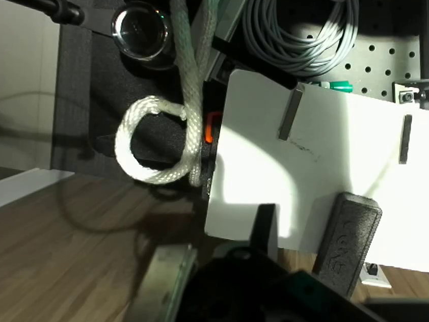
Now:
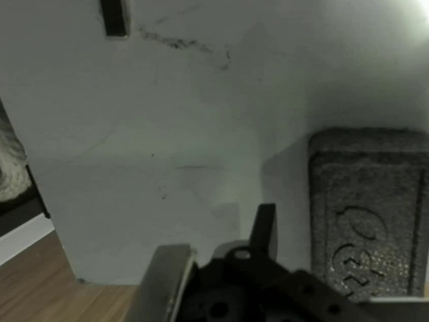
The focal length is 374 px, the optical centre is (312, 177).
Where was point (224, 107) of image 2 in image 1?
[313, 181]
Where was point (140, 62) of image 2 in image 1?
[288, 156]
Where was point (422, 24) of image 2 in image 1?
[390, 172]
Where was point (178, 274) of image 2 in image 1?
on the gripper
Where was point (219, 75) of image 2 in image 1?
[316, 169]
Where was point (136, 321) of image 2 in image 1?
on the gripper
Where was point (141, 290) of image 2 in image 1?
on the gripper
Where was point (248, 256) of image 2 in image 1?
on the gripper
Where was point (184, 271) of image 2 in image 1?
on the gripper
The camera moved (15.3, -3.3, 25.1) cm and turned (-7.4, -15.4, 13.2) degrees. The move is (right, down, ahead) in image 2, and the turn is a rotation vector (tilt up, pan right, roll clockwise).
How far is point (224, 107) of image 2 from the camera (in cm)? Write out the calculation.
Match in image 1: (313, 181)
Lens distortion: small
Without the rotation = (313, 181) rotated by (7.4, 15.4, -13.2) degrees = (411, 120)
Disparity in x = 411 - 224 = 187 px
Pixels from centre = 411 - 312 = 99 px
Depth = (focal length · move right - pixels from centre · move ahead) / disparity = (374 · 15.3 - 99 · 25.1) / 187 = (5722.2 - 2484.9) / 187 = 3237.3 / 187 = 17.3 cm
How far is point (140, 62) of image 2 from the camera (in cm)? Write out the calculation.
Match in image 1: (288, 156)
Lens distortion: small
Without the rotation = (288, 156) rotated by (7.4, 15.4, -13.2) degrees = (379, 101)
Disparity in x = 379 - 140 = 239 px
Pixels from centre = 379 - 312 = 67 px
Depth = (focal length · move right - pixels from centre · move ahead) / disparity = (374 · 15.3 - 67 · 25.1) / 239 = (5722.2 - 1681.7) / 239 = 4040.5 / 239 = 16.9 cm
